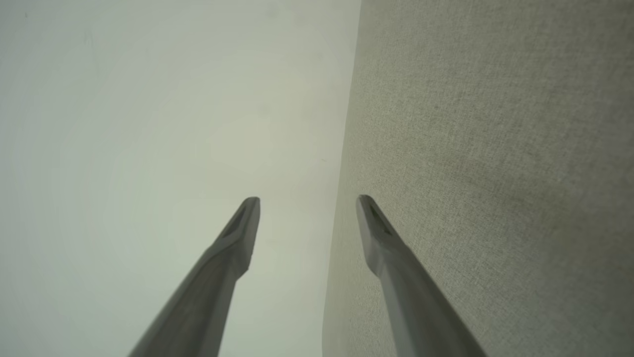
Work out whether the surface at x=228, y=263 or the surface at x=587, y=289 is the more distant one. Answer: The surface at x=587, y=289
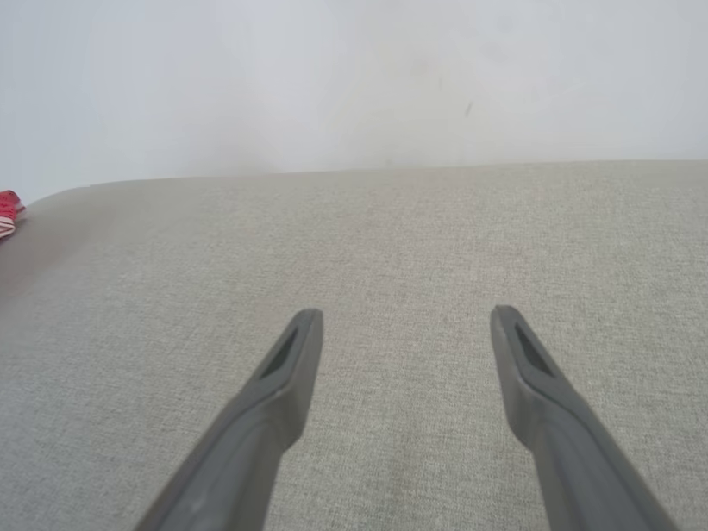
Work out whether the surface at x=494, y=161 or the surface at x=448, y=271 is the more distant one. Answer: The surface at x=494, y=161
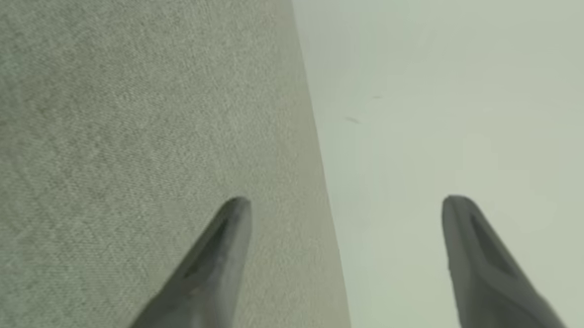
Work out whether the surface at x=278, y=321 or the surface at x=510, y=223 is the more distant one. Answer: The surface at x=510, y=223
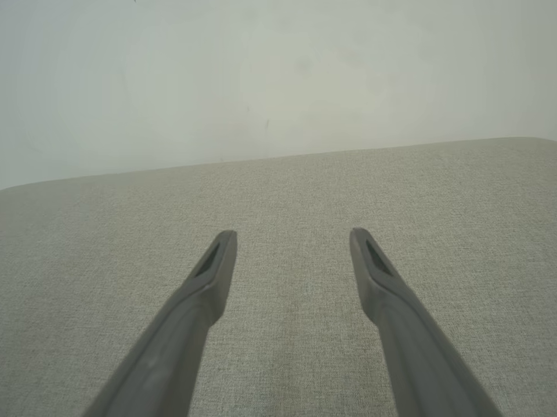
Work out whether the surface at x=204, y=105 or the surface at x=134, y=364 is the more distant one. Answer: The surface at x=204, y=105
